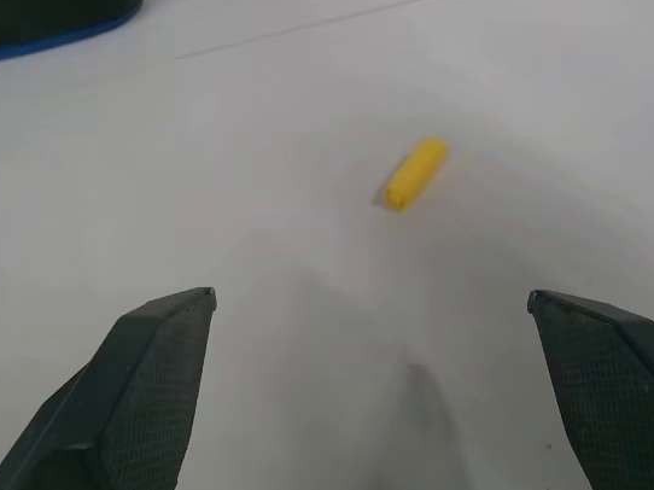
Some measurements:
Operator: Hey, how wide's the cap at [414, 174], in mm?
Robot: 13 millimetres.
